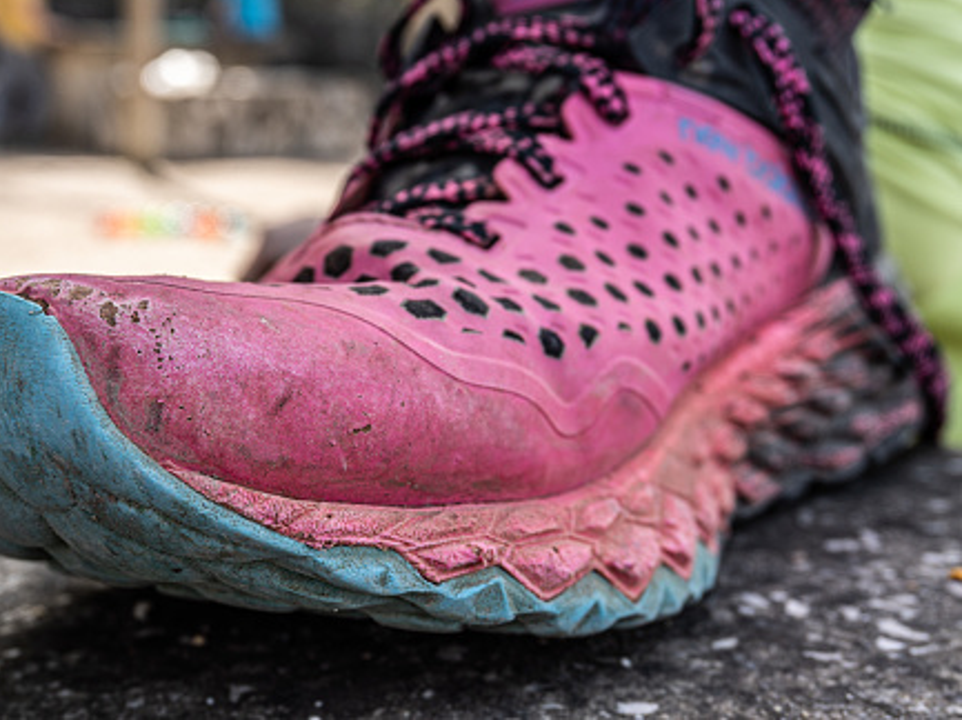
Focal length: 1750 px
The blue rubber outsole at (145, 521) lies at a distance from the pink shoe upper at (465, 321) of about 7.0 cm.
